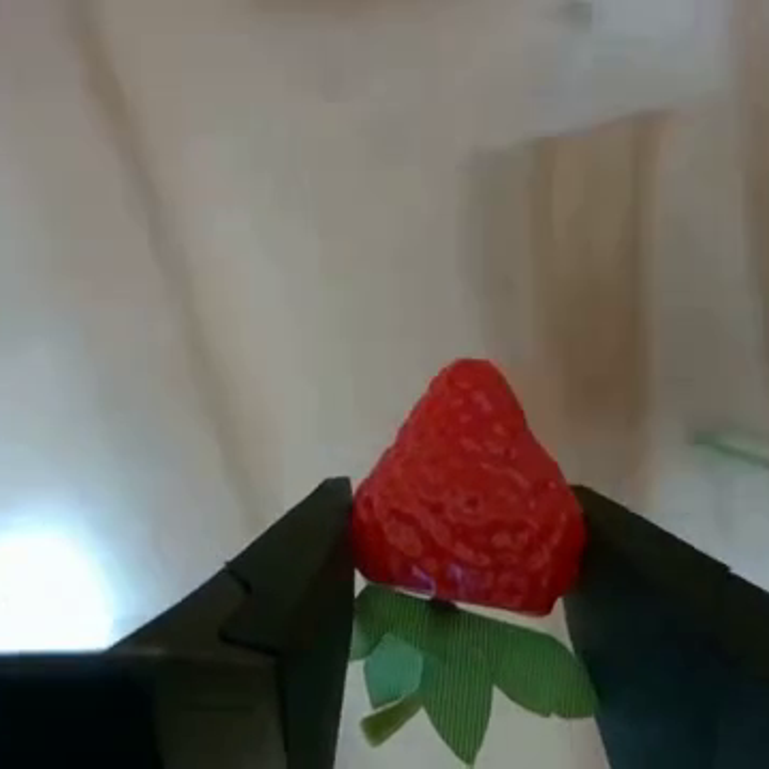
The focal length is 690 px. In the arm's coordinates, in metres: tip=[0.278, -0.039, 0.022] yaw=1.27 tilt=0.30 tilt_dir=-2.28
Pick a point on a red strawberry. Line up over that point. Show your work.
Red strawberry: pixel (466, 513)
Going straight down, the gripper lands at: (456, 511)
Offset right in the image ≈ 0.006 m
Offset up in the image ≈ 0.009 m
Image right, in the arm's axes = (cos(yaw), sin(yaw)) = (cos(1.27), sin(1.27)) = (0.296, 0.955)
Image up, in the arm's axes = (-sin(yaw), cos(yaw)) = (-0.955, 0.296)
Move = offset right × image right + offset up × image up = 0.006 × (0.296, 0.955) + 0.009 × (-0.955, 0.296) = (-0.007, 0.008) m
Target = tip + move = (0.278, -0.039) + (-0.007, 0.008) = (0.271, -0.031) m
Length of the move = √((-0.007)² + 0.008²) = 0.011 m
Lined up to begin with (within 0.02 m)? 0.011 < 0.02, so yes
